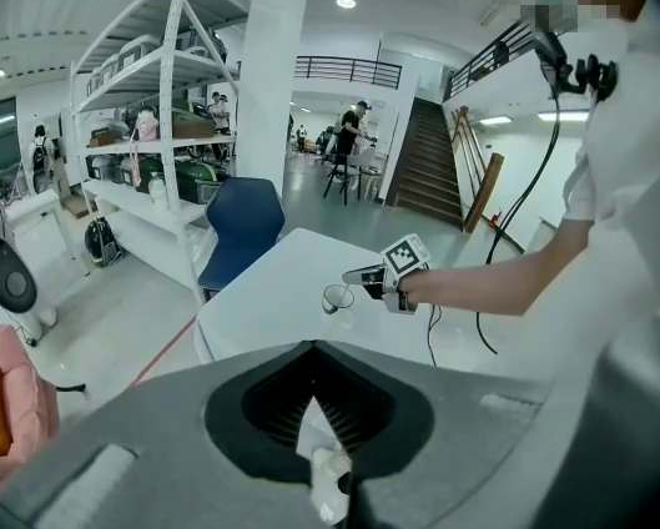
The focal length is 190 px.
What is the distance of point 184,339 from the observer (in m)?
0.942

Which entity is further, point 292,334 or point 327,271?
point 327,271

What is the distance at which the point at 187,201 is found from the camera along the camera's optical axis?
1029 mm

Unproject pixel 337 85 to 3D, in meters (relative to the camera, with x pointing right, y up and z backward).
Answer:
(0.305, 5.249, -4.180)

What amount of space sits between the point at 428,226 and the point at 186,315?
295.3 cm

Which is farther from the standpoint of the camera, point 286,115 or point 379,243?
point 379,243

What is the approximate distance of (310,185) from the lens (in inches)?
120.71

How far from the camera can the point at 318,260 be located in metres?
0.738

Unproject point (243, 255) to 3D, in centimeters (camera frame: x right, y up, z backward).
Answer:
(-49.8, 5.0, -102.5)

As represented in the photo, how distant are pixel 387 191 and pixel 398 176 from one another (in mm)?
284

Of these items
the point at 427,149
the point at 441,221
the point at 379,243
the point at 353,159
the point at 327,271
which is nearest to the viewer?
the point at 327,271

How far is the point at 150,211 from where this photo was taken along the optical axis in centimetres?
87.0

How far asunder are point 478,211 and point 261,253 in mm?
3151

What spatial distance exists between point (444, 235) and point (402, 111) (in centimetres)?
196.6

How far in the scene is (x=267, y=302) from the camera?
530 mm

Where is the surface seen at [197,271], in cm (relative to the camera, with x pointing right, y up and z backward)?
(-80.9, -5.4, -100.6)

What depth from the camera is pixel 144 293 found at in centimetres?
106.7

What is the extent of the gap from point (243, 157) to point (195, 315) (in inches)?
42.64

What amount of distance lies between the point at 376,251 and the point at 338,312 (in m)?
1.463

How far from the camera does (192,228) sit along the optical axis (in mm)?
1541

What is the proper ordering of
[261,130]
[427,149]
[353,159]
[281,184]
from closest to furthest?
[261,130] → [281,184] → [353,159] → [427,149]

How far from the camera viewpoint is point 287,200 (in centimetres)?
250.8

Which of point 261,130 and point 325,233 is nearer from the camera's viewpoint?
point 261,130
